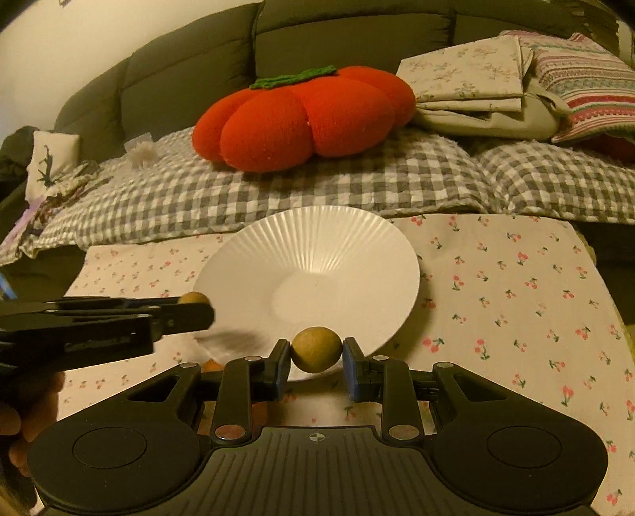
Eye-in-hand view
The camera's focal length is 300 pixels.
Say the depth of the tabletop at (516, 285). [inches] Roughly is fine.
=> 10 in
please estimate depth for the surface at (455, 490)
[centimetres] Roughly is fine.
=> 4 cm
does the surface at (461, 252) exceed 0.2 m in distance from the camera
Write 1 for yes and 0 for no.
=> 1
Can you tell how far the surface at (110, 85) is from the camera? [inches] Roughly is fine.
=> 32 in
